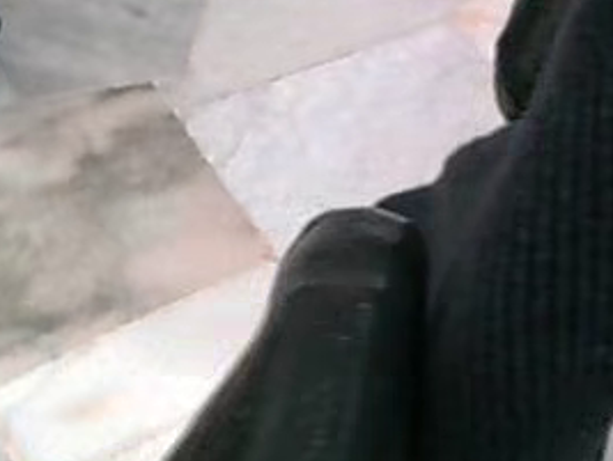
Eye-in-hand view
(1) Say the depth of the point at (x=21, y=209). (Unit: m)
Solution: 1.10
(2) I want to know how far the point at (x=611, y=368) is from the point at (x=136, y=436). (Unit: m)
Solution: 0.91
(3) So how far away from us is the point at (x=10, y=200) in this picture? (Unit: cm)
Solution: 111
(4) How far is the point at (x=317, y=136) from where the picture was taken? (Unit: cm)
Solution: 106
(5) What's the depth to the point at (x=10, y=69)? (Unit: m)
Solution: 1.21
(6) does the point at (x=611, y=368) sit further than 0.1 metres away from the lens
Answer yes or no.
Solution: No.
